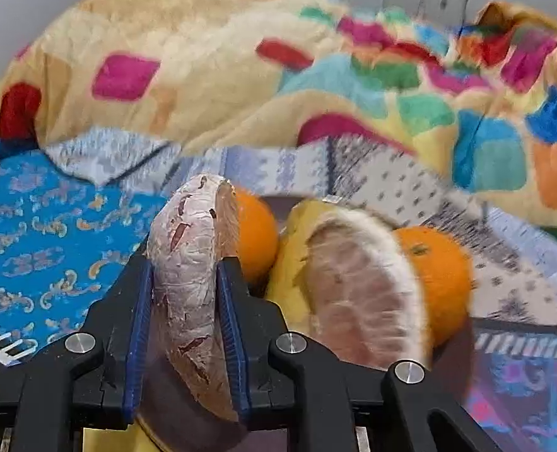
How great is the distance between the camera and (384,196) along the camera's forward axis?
360 mm

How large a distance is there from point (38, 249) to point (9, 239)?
0.095 feet

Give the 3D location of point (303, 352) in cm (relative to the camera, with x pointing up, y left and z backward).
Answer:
(-2.7, -0.6, -8.2)

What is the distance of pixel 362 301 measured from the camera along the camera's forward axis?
15.9cm

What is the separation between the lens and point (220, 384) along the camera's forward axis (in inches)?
4.64

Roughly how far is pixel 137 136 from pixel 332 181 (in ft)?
0.73

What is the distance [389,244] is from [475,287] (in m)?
0.12

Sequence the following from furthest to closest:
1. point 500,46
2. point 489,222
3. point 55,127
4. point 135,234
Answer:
point 500,46, point 55,127, point 489,222, point 135,234

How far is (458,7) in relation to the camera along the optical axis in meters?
1.29

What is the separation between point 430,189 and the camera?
0.35 meters

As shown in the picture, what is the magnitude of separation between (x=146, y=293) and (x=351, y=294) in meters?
0.09

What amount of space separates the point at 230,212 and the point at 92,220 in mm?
163

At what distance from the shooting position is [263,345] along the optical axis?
0.280ft

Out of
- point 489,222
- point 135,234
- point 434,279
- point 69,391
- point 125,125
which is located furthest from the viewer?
point 125,125

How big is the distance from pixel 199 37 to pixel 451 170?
1.366 feet

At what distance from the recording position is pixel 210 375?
0.384 feet

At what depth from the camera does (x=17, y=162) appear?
332 mm

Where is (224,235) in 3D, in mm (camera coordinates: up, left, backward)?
(-3, 17, -124)

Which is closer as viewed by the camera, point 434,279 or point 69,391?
point 69,391

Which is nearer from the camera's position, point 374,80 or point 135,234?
point 135,234

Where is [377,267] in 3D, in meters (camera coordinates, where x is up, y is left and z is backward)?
(-0.018, -0.042, -0.160)

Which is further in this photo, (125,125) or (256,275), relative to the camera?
(125,125)

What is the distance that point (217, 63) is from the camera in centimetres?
48.5
